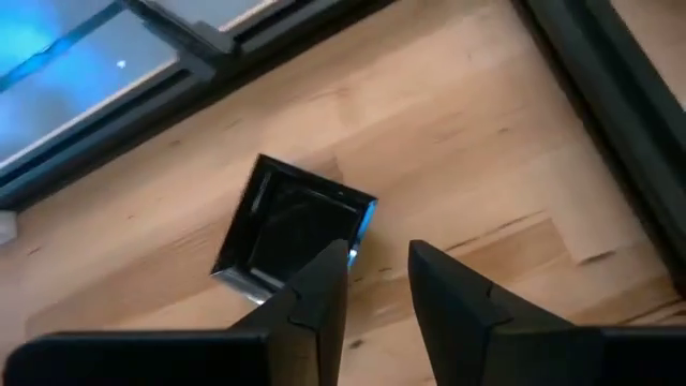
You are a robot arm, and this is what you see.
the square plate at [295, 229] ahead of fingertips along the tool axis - 0.055 metres
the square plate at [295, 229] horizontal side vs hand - left
